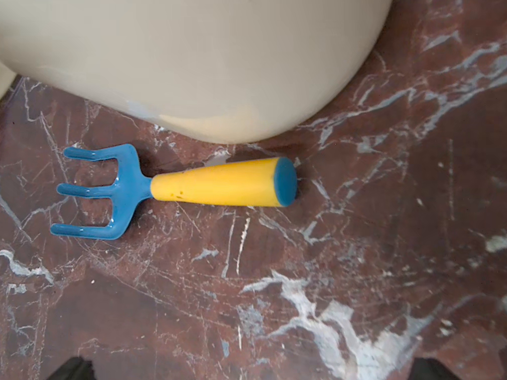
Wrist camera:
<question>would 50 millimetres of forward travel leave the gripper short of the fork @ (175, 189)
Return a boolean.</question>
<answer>true</answer>
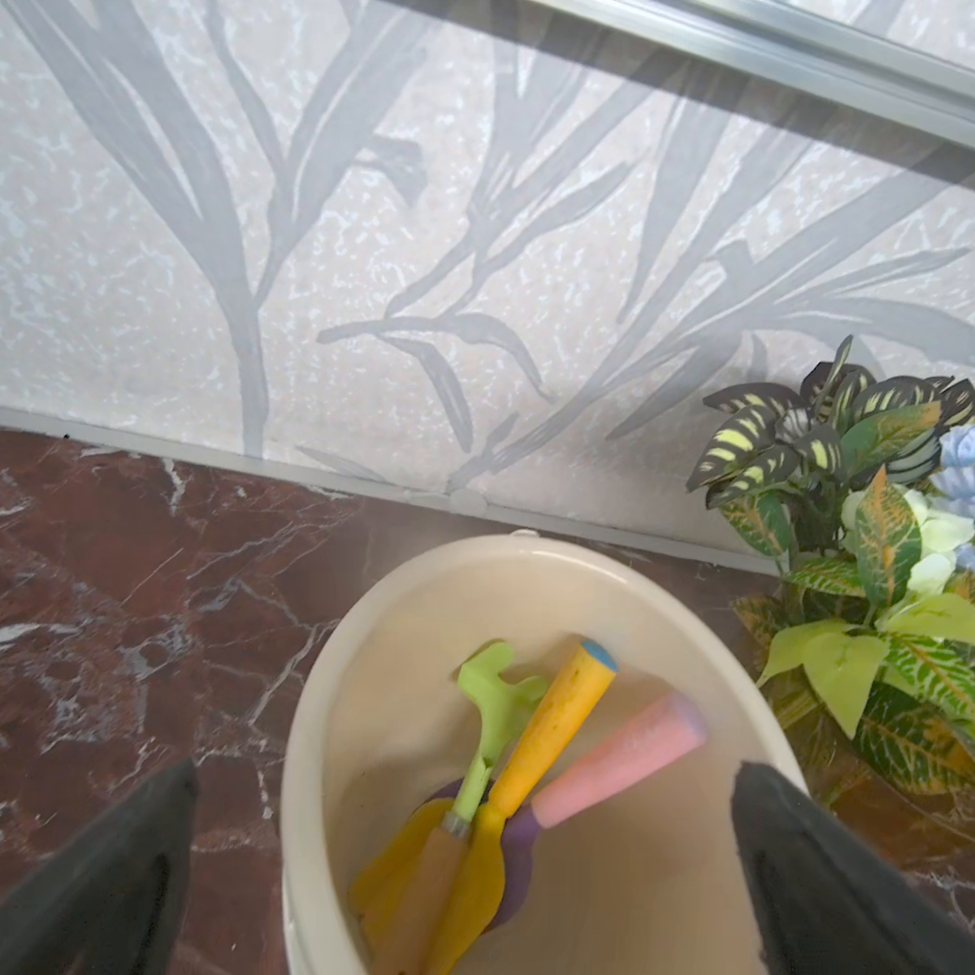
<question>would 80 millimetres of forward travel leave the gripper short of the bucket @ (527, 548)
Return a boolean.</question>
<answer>true</answer>
